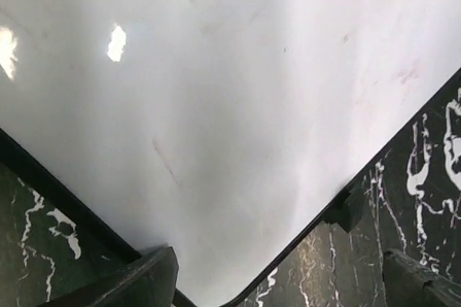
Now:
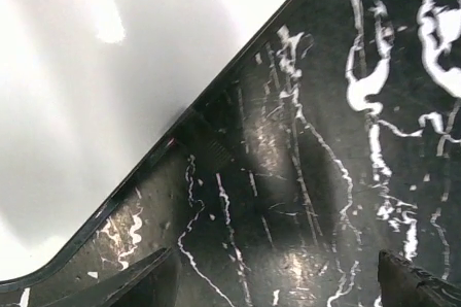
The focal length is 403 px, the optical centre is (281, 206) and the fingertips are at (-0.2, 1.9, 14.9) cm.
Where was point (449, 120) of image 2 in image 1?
[456, 204]
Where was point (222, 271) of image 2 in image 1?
out of view
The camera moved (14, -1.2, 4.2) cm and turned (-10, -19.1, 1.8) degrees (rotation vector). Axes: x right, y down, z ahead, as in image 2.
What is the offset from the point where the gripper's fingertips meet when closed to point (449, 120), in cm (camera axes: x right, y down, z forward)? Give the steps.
In image 1: (456, 204)
Lens distortion: small
Without the rotation = (456, 204) rotated by (10, 19.1, -1.8) degrees = (656, 113)
Shift in x = 656 - 449 = 207 px
Pixels from centre = 656 - 281 = 375 px
Depth = (focal length * move right - pixels from centre * move ahead) / shift = (403 * 14 - 375 * 4.2) / 207 = (5642 - 1575) / 207 = 4067 / 207 = 19.6 cm
Right of the camera = (x - centre x) * depth / focal length = (449 - 281) * 19.6 / 403 = 8.2 cm
Down from the camera = (y - centre y) * depth / focal length = (120 - 206) * 19.6 / 403 = -4.2 cm
From the fingertips = (right, down, depth) - fingertips = (8.2, -4.2, 19.6) - (-0.2, 1.9, 14.9) = (8.4, -6.1, 4.7) cm
Is that point where the fingertips would close? no
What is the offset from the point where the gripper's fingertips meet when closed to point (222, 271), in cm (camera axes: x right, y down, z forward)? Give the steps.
In image 1: out of view, so can't triangulate
Depth: about 19.5 cm
Right of the camera = (x - centre x) * depth / focal length = (222 - 281) * 19.5 / 403 = -2.9 cm
Down from the camera = (y - centre y) * depth / focal length = (271 - 206) * 19.5 / 403 = 3.1 cm
From the fingertips = (right, down, depth) - fingertips = (-2.9, 3.1, 19.5) - (-0.2, 1.9, 14.9) = (-2.7, 1.2, 4.6) cm
Is that point where the fingertips would close? no
